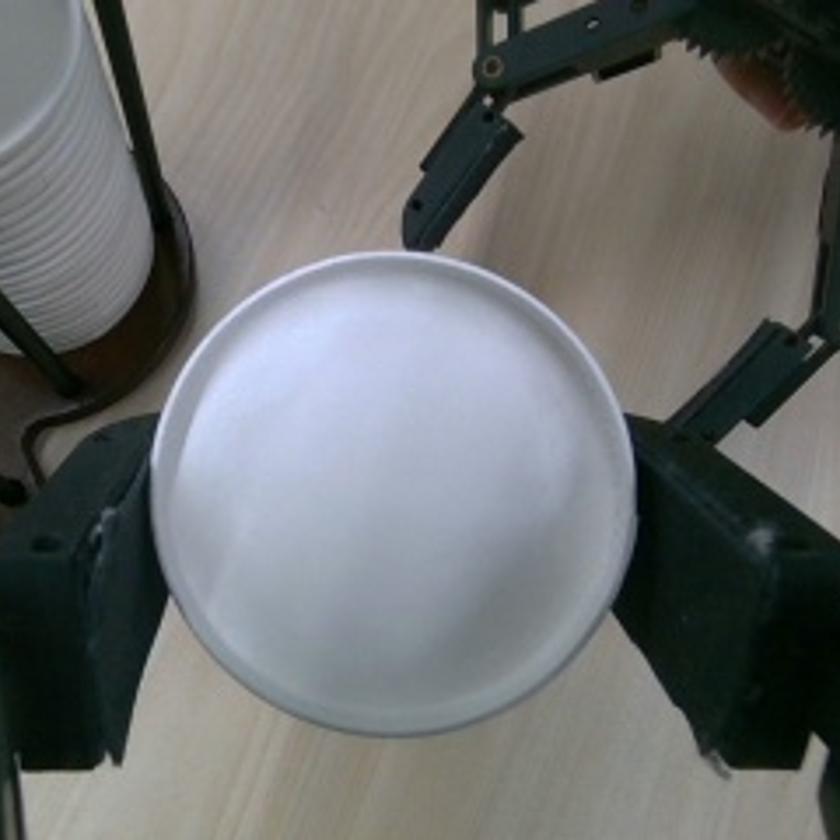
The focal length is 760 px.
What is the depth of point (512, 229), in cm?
27.7
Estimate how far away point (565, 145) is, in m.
0.29
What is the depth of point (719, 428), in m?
0.18
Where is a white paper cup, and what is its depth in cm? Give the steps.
Position in the image: (397, 481)
Endpoints: (392, 253), (392, 733)
Size in the image = 733 − 253 = 480 px
Real size ≈ 5.4 cm
Depth = focal length × real size / size in the image = 760 × 5.4 / 480 = 8.6 cm
